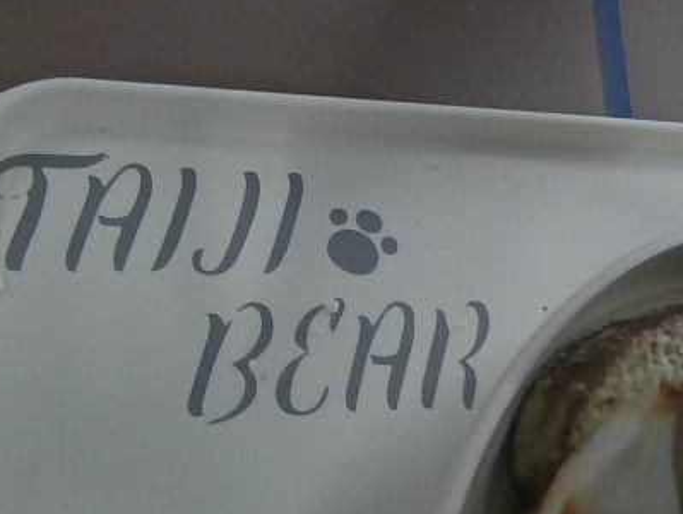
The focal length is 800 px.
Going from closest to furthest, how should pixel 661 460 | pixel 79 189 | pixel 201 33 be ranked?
pixel 661 460 → pixel 79 189 → pixel 201 33

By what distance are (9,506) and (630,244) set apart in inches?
7.36

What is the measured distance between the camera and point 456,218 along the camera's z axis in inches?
9.16

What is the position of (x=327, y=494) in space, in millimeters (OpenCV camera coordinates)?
(-3, 60, 203)

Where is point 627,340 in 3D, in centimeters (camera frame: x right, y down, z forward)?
(6.1, 1.8, 16.8)

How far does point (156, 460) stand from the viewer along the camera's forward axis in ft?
0.640

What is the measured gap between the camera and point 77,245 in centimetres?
20.5

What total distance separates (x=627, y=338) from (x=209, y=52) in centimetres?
13.9

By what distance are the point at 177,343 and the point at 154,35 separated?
0.089 m

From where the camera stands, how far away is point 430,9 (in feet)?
0.826

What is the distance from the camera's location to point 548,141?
0.245m

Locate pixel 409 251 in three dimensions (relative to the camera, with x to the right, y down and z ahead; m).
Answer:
(0.020, -0.002, 0.226)

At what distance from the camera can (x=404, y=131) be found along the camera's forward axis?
0.234m

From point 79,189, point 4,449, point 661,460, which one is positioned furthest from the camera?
point 79,189

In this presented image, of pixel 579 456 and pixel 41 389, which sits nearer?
pixel 579 456

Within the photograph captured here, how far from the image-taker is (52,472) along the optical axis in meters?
0.189

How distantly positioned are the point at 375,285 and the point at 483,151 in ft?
0.181

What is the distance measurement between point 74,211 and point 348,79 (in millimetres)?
88

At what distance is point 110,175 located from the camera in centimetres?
21.1

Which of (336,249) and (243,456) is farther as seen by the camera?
(336,249)

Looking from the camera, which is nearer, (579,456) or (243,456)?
(579,456)

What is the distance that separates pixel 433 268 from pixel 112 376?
9.2 cm

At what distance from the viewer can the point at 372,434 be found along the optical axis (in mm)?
210
